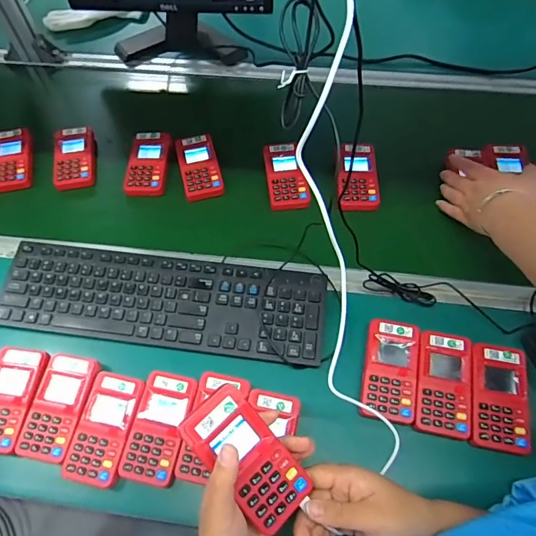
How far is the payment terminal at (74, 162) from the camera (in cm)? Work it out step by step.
Opposite edges: (74, 127), (74, 189)
True size ≈ 10.3 cm
Size in the image = 189 − 127 = 62 px
Focal length ≈ 410 px
Distance from the camera = focal length × true size ÷ size in the image = 410 × 10.3 ÷ 62 = 68.1 cm
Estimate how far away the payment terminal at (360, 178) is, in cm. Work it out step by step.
Opposite edges: (359, 143), (359, 211)
True size ≈ 10.7 cm
Size in the image = 211 − 143 = 68 px
Distance from the camera = focal length × true size ÷ size in the image = 410 × 10.7 ÷ 68 = 64.5 cm
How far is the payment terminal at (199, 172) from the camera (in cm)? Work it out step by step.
Opposite edges: (192, 136), (206, 198)
True size ≈ 10.5 cm
Size in the image = √((206 − 192)² + (198 − 136)²) = 64 px
Distance from the camera = focal length × true size ÷ size in the image = 410 × 10.5 ÷ 64 = 67.3 cm
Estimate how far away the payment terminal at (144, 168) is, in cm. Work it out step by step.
Opposite edges: (152, 132), (142, 196)
True size ≈ 10.6 cm
Size in the image = √((152 − 142)² + (196 − 132)²) = 65 px
Distance from the camera = focal length × true size ÷ size in the image = 410 × 10.6 ÷ 65 = 66.9 cm
